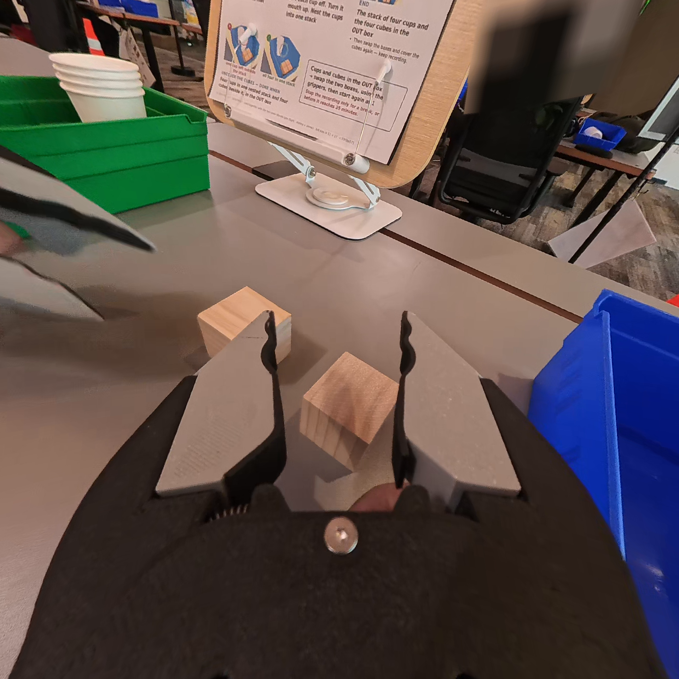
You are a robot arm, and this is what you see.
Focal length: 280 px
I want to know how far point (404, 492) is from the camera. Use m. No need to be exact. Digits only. 0.06
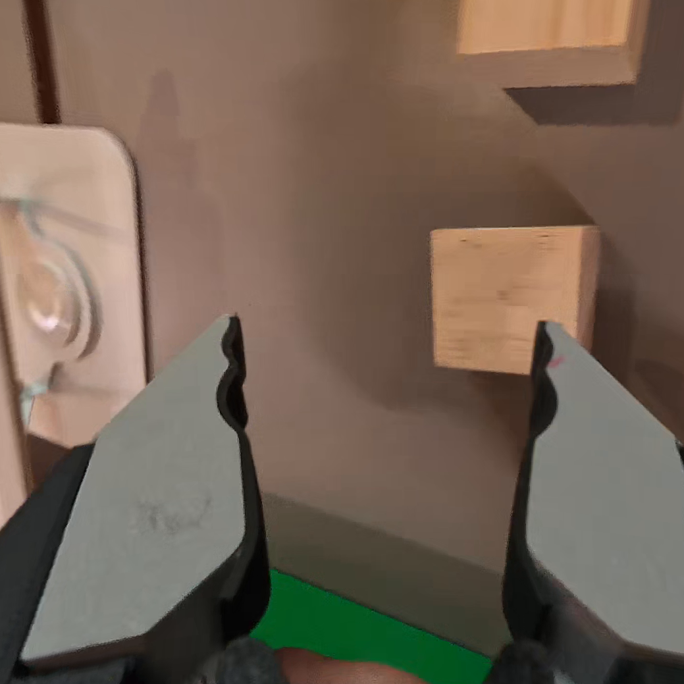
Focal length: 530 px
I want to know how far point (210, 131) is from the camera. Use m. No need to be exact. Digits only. 0.30
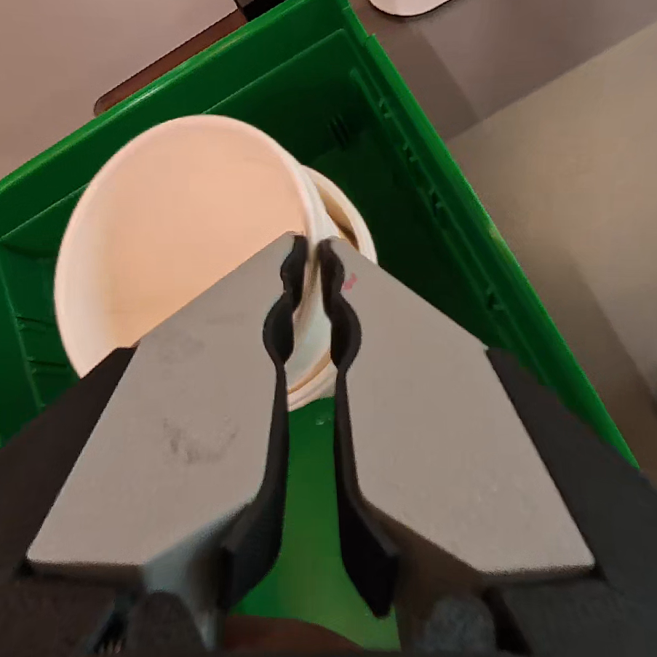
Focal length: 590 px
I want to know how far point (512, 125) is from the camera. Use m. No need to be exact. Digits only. 0.30
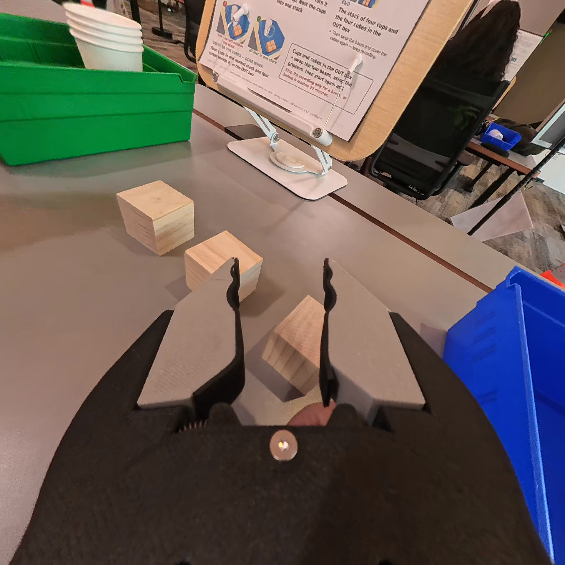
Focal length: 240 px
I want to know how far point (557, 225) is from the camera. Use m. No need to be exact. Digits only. 3.29
